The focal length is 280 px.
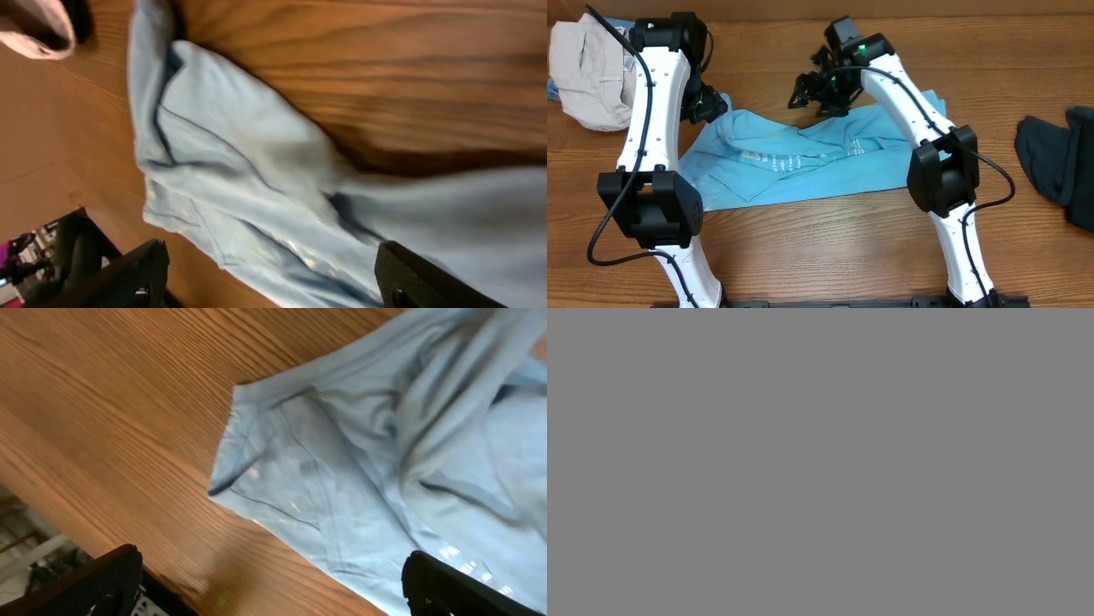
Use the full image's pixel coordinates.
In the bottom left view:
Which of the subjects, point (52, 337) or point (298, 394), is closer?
point (298, 394)

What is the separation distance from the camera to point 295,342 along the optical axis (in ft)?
0.751

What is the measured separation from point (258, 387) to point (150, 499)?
8.02 inches

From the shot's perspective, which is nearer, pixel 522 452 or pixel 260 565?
pixel 522 452

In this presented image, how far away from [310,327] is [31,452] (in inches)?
16.16

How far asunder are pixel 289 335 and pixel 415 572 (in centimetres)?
20.0

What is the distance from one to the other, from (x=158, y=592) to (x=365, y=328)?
40.3 centimetres

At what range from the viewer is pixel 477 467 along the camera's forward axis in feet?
0.704

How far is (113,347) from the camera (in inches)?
11.09

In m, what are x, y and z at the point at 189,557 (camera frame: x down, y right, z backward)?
(0.123, -0.112, -0.362)

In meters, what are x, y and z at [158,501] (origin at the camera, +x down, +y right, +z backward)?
(0.048, -0.143, -0.341)

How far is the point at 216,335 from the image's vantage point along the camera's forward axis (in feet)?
0.807

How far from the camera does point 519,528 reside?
22.4 cm

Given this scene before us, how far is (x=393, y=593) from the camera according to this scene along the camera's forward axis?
27.9 centimetres

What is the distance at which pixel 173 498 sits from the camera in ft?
1.087

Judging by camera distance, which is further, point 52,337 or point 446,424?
point 52,337

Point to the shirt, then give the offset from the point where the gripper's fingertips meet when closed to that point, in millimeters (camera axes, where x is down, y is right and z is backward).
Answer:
(367, 455), offset (-41, 82, -146)

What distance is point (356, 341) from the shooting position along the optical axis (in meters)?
0.215
